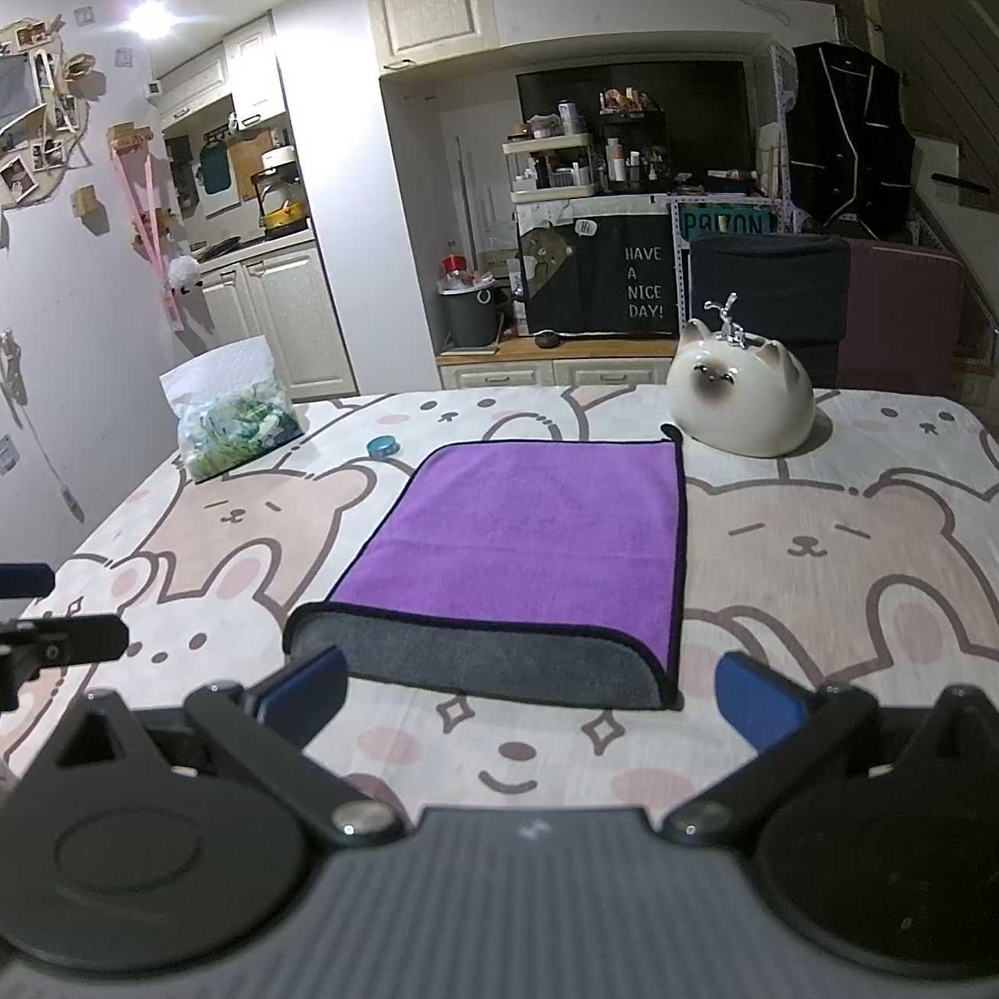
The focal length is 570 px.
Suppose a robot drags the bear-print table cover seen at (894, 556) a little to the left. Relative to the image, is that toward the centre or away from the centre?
toward the centre

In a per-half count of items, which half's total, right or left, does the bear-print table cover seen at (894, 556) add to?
right

